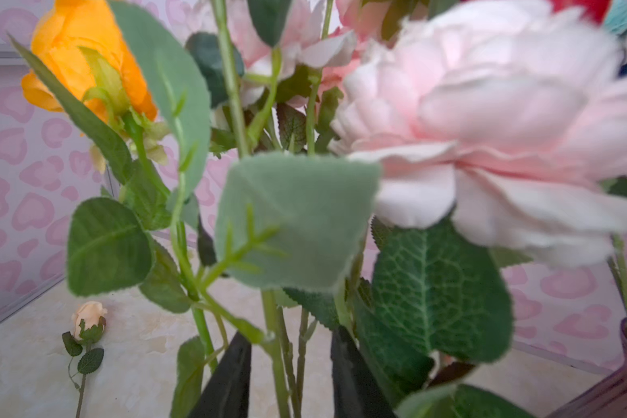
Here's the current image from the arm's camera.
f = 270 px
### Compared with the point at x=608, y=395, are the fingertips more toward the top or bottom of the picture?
Top

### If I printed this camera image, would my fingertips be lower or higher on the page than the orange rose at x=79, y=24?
Lower

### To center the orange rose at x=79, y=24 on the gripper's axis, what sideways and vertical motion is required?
Left by 0.095 m, then up by 0.095 m

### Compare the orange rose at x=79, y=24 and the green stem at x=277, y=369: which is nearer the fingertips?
The green stem

